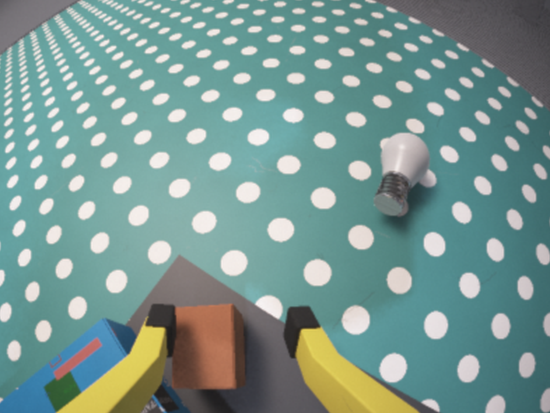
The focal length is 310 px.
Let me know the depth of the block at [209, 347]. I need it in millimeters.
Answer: That's 110 millimeters.
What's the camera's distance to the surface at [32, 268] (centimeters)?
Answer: Estimated at 16.3 centimeters.
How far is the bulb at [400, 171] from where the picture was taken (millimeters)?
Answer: 156 millimeters or so.
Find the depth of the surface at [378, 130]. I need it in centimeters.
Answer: The surface at [378, 130] sits about 20.2 centimeters away.
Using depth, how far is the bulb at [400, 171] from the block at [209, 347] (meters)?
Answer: Just about 0.126 meters.
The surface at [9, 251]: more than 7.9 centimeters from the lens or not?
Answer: Yep
